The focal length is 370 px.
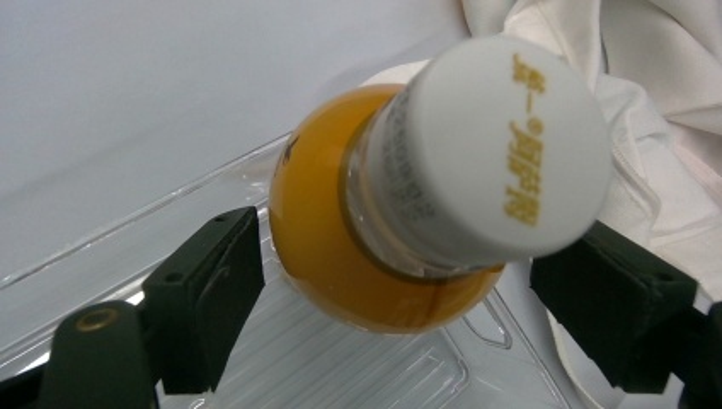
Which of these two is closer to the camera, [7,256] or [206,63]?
[7,256]

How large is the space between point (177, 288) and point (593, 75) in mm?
212

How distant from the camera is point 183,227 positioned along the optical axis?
19.9cm

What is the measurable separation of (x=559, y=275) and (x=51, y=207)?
0.23 metres

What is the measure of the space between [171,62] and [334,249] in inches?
7.31

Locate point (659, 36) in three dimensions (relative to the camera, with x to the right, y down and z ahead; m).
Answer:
(0.210, -0.118, 0.258)

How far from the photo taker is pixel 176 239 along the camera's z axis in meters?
0.20

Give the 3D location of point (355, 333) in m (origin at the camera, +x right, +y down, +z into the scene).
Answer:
(-0.004, 0.073, 0.211)

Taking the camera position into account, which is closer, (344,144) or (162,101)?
(344,144)

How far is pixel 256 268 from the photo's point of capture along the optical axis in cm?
9.0

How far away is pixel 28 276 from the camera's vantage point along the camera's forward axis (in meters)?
0.18

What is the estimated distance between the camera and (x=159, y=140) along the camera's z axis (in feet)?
0.67

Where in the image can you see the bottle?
(375, 247)

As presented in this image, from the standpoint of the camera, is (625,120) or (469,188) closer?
(469,188)

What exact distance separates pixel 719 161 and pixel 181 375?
341 mm

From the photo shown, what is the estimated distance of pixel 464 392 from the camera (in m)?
0.22

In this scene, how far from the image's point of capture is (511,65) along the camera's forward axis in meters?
0.05

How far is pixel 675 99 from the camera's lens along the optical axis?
248mm

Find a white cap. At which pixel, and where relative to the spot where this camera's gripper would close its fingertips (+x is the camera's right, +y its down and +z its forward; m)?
(501, 145), offset (0.008, -0.015, -0.066)
